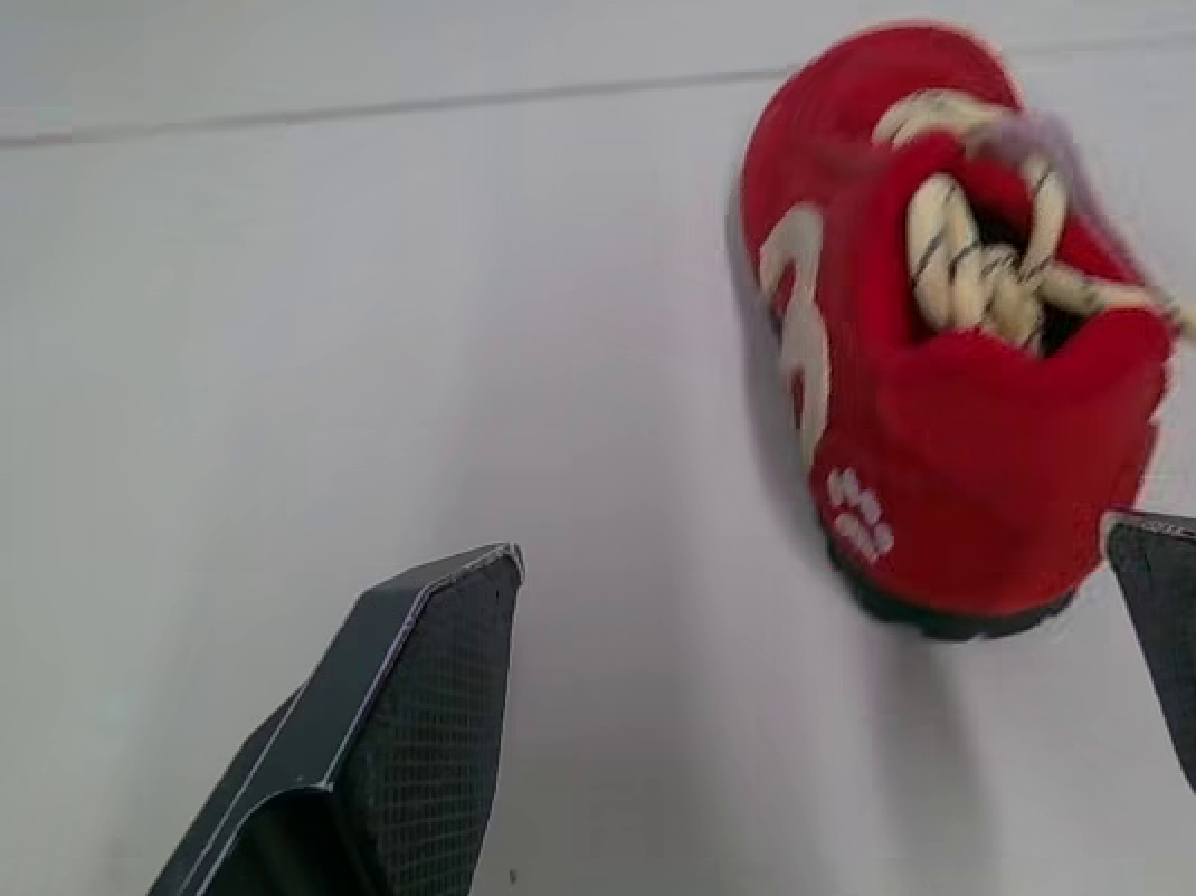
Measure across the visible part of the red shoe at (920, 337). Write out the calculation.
Actual size ~ 6.0 cm
Opposite edges: (786, 373), (1141, 279)
Apparent size = sqrt((1141 - 786)**2 + (373 - 279)**2) = 367 px
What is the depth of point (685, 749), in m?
0.152
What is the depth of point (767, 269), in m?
0.177
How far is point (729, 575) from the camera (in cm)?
17.1
